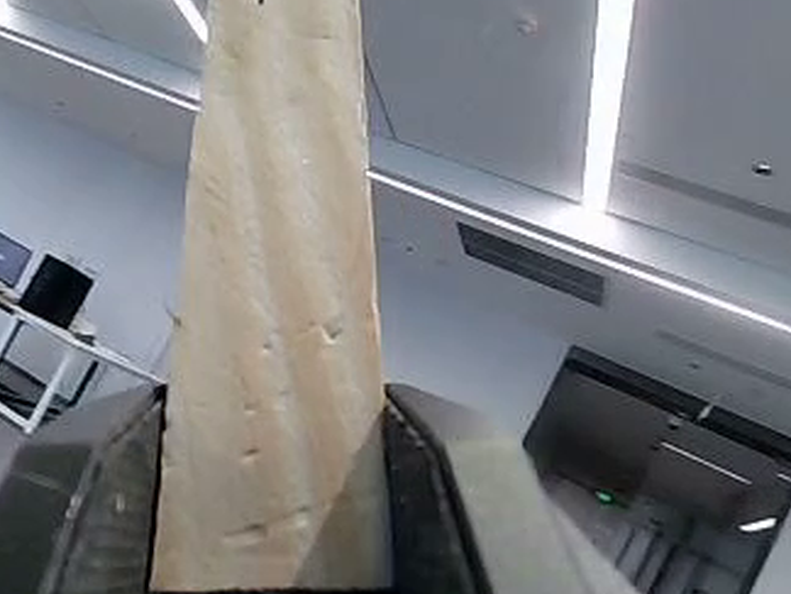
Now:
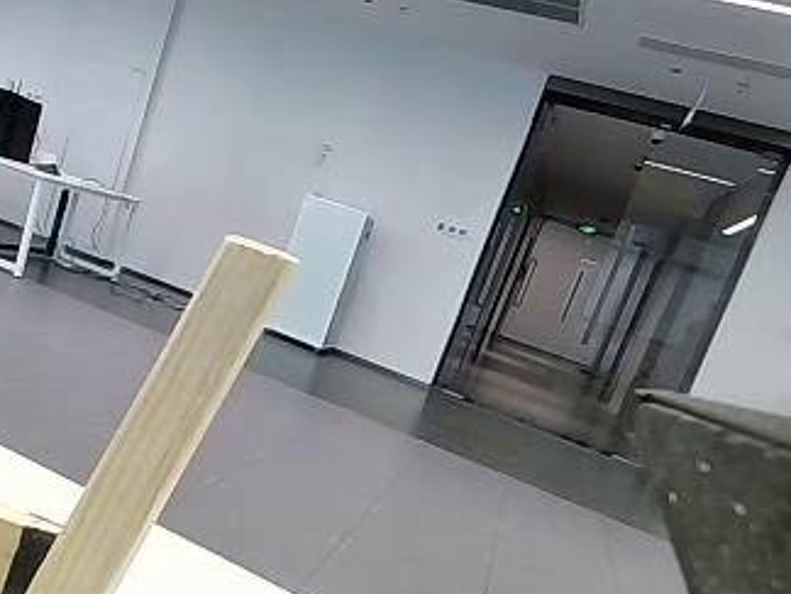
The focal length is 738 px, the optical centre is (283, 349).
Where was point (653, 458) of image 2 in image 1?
on the gripper
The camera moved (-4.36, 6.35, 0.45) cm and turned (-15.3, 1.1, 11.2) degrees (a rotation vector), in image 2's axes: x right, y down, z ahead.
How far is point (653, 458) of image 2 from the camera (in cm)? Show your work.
Same point in image 1: it moves with the camera, so can't triangulate
Depth by eye ≈ 8.9 cm
